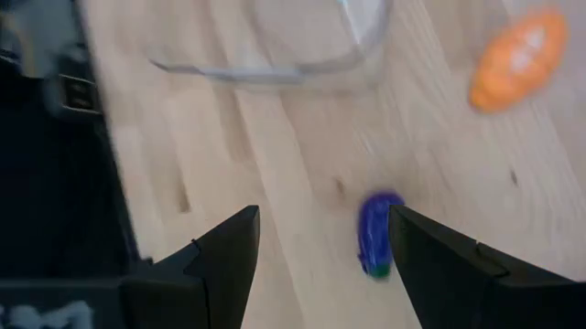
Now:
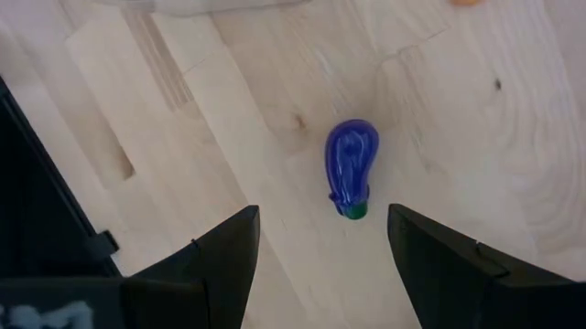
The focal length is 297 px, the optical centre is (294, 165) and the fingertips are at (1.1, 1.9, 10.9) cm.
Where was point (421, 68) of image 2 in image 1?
[447, 156]
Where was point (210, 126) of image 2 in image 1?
[262, 181]
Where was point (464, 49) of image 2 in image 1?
[485, 146]
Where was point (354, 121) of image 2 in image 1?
[387, 192]
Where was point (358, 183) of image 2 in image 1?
[384, 246]
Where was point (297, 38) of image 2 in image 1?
[347, 122]
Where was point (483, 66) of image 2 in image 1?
[501, 160]
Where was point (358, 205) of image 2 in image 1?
[382, 266]
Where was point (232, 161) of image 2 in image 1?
[275, 211]
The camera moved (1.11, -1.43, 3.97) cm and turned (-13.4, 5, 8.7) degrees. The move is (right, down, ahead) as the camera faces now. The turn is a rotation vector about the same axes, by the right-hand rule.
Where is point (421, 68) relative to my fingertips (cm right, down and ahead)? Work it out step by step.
Same point in image 1: (447, 156)
Lens distortion: small
Without the rotation = (447, 156) rotated by (13.4, -5, -8.7) degrees = (413, 65)
Parallax in x = 413 - 421 = -8 px, too small to triangulate
Depth by eye ~ 19.4 cm
Right of the camera = (x - centre x) * depth / focal length = (421 - 294) * 19.4 / 297 = 8.3 cm
Down from the camera = (y - centre y) * depth / focal length = (68 - 165) * 19.4 / 297 = -6.3 cm
From the fingertips = (right, down, depth) - fingertips = (8.3, -6.3, 19.4) - (1.1, 1.9, 10.9) = (7.2, -8.2, 8.5) cm
Between the fingers? no
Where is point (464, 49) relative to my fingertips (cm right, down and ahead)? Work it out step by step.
Same point in image 1: (485, 146)
Lens distortion: small
Without the rotation = (485, 146) rotated by (13.4, -5, -8.7) degrees = (449, 49)
Parallax in x = 449 - 464 = -15 px
Pixels from centre = 449 - 294 = 155 px
Depth = (focal length * move right - pixels from centre * move ahead) / parallax = (297 * 1.11 - 155 * 3.97) / (-15) = (329.67 - 615.35) / (-15) = -285.68 / (-15) = 19.0 cm
Right of the camera = (x - centre x) * depth / focal length = (464 - 294) * 19.0 / 297 = 10.9 cm
Down from the camera = (y - centre y) * depth / focal length = (49 - 165) * 19.0 / 297 = -7.4 cm
From the fingertips = (right, down, depth) - fingertips = (10.9, -7.4, 19.0) - (1.1, 1.9, 10.9) = (9.8, -9.3, 8.1) cm
Between the fingers? no
